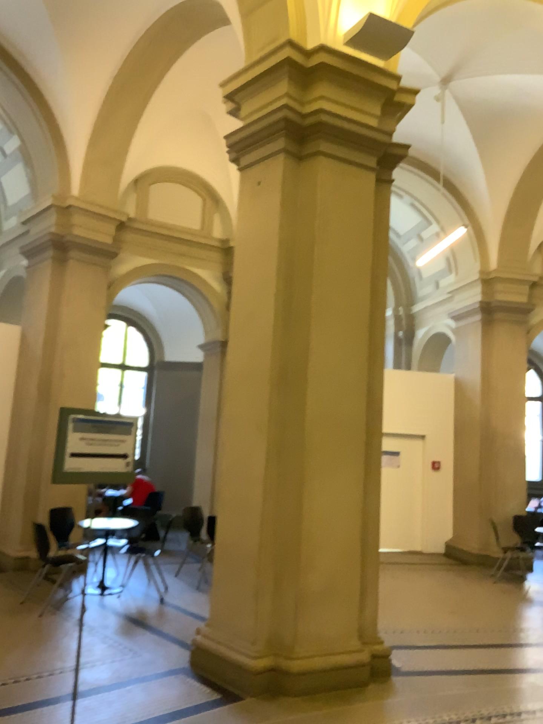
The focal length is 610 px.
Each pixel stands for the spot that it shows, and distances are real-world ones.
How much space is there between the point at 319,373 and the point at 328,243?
1.02 metres

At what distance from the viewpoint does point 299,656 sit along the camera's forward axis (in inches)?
167

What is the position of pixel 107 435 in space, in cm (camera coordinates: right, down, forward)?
(-90, 45, 337)

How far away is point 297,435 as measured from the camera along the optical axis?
448 centimetres

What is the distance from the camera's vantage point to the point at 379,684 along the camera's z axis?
4.45 m

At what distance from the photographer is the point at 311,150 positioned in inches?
188

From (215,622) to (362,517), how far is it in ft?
4.47

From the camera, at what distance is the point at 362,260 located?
487 centimetres

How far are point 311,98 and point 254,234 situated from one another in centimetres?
118

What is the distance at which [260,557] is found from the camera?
14.5ft

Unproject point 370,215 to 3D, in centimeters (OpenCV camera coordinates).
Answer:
(82, -114, 497)

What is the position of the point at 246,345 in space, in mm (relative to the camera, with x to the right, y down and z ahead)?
(-188, -70, 4684)

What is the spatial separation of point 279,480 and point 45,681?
2.07m

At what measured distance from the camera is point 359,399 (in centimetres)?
482

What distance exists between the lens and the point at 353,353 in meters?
4.80

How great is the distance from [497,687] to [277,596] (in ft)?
5.88

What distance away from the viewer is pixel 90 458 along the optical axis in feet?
11.0

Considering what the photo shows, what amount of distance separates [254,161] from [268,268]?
0.91m
